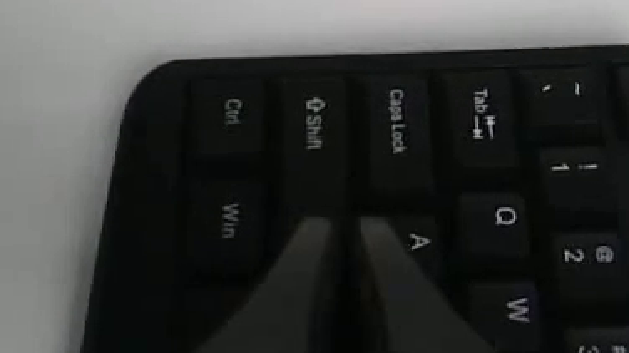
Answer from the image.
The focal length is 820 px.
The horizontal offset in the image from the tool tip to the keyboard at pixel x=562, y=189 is 5 cm right.
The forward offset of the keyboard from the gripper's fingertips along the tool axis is 6 cm.
